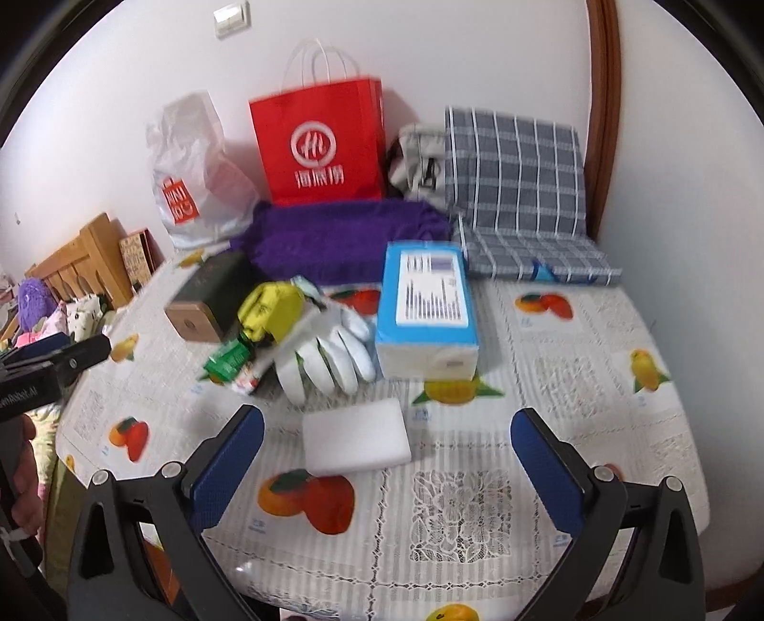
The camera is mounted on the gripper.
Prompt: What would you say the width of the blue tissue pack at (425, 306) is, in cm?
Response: Approx. 8.9 cm.

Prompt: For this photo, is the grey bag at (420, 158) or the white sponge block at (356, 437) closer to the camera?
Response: The white sponge block.

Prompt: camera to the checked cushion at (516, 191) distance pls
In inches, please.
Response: Approx. 16.8 in.

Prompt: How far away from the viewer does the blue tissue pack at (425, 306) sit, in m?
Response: Approx. 0.270 m.

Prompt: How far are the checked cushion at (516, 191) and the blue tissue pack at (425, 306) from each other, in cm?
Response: Approx. 31.7 cm.

